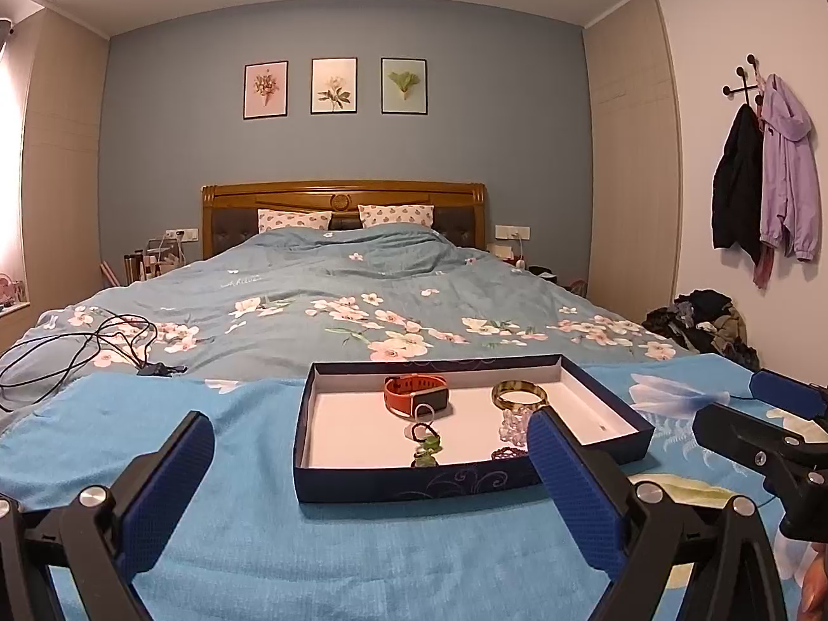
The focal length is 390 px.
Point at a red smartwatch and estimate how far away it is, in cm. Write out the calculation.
Location: (405, 401)
Endpoints: (384, 396), (448, 396)
Apparent span = 448 - 384 = 64 px
True span ≈ 6.3 cm
Distance = focal length · true span / apparent span = 390 · 6.3 / 64 = 38.4 cm
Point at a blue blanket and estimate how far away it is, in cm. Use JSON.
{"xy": [423, 607], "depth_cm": 16.0}
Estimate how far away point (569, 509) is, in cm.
7.5
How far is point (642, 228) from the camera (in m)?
1.89
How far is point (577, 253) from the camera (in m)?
2.53
